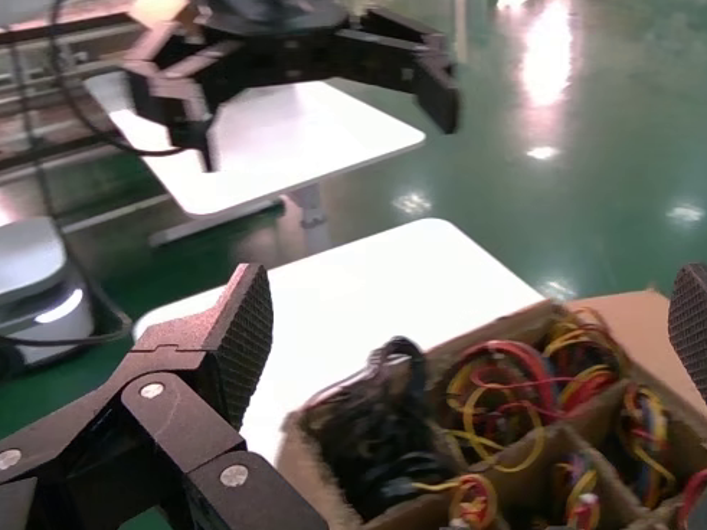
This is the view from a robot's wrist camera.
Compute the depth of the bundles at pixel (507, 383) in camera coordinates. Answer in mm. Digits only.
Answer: 463
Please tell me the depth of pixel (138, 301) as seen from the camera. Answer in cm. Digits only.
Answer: 205.6
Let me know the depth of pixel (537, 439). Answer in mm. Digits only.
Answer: 427
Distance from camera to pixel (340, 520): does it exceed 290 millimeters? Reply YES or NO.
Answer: YES.
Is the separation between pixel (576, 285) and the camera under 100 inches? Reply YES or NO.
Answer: YES.
